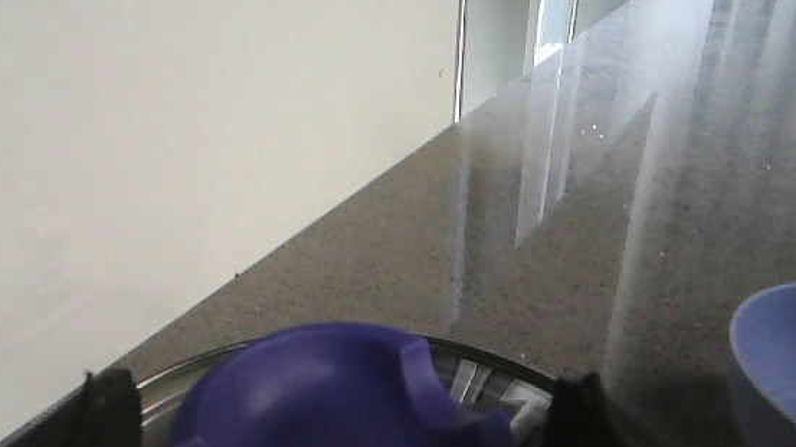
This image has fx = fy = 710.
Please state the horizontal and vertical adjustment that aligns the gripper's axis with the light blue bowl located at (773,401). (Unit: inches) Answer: Right: 7.1 in; down: 4.1 in.
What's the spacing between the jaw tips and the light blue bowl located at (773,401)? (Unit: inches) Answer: 10.2 in.
